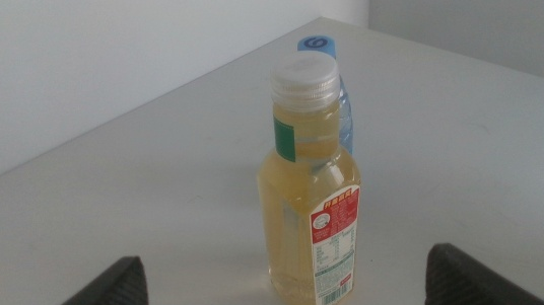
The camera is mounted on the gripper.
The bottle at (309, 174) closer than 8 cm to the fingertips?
no

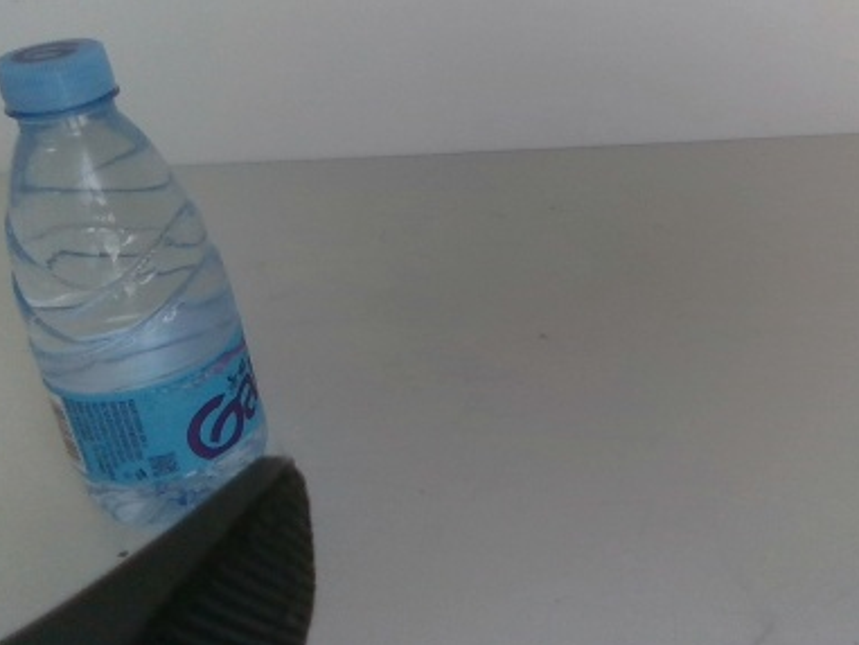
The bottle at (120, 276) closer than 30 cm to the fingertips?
yes

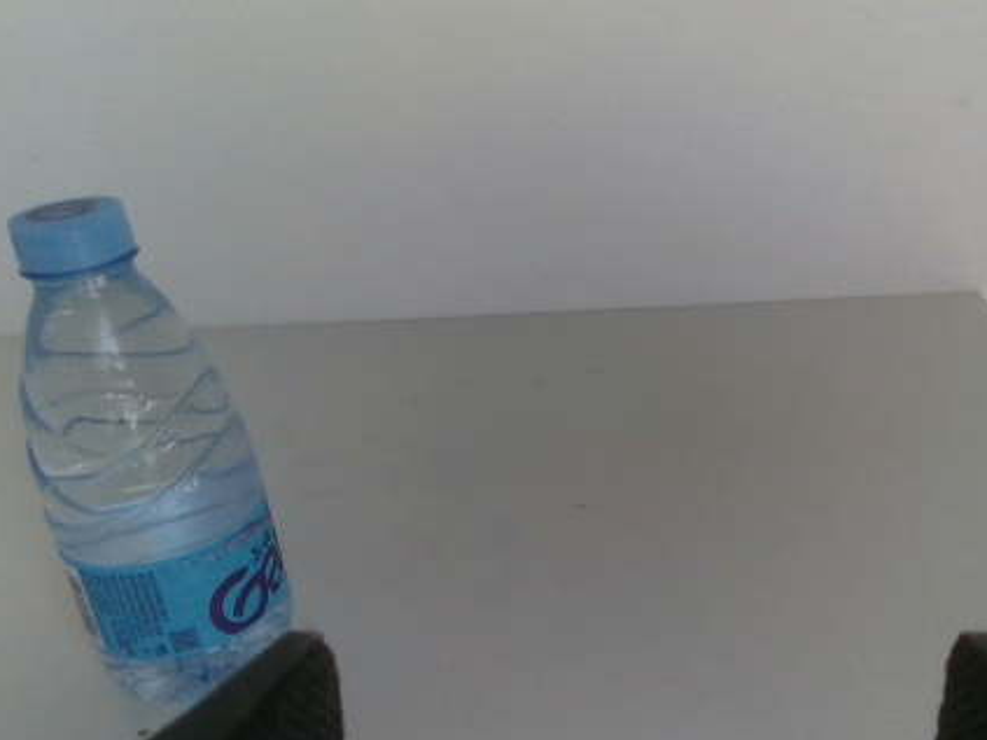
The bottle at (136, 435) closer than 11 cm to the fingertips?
no

